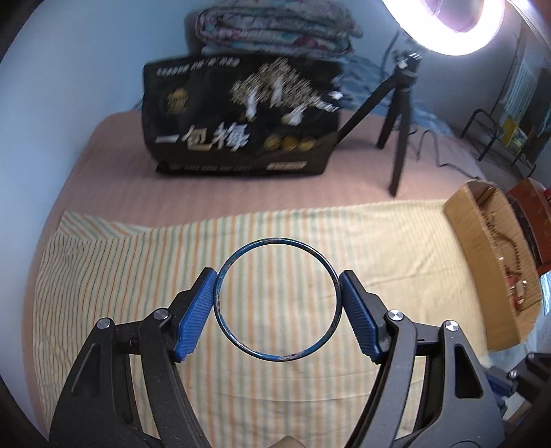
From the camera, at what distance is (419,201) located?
0.266m

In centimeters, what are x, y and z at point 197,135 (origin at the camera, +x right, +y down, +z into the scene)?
(-8.9, -9.3, 21.8)

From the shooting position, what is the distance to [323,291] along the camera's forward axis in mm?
190

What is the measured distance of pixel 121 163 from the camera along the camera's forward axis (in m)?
0.266

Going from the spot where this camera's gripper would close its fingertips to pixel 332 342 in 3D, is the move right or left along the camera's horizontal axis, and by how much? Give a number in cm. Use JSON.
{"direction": "right", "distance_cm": 5.1}

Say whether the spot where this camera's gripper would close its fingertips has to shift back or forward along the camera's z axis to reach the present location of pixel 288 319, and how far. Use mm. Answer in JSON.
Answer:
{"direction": "forward", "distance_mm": 43}

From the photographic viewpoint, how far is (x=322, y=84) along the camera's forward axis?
0.669 ft

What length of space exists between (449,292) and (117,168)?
50.3cm

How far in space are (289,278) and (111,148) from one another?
0.370 m

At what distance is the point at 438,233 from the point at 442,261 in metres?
0.046

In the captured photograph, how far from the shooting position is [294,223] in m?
0.230

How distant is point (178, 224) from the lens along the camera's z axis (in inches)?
8.61

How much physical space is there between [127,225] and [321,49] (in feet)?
3.325

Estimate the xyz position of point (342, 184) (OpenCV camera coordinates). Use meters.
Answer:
(0.091, -0.045, 0.279)

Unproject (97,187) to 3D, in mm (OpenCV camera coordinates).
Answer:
(-269, -45, 236)

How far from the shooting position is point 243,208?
0.787 ft

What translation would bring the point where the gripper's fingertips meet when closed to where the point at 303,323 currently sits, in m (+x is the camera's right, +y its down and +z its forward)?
(0.025, 0.060, 0.042)

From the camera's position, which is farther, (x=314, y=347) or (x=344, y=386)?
(x=344, y=386)

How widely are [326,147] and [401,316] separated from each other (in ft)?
0.708

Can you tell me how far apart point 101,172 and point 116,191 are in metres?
0.073

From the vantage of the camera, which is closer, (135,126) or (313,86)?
(313,86)

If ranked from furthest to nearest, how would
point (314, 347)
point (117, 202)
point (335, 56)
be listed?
1. point (335, 56)
2. point (117, 202)
3. point (314, 347)

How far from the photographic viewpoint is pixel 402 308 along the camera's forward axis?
17.9 cm

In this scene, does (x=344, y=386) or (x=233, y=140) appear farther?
(x=233, y=140)

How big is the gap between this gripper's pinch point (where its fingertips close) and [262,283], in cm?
6.7

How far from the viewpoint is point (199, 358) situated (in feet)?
0.474

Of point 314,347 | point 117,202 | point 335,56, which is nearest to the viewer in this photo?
point 314,347
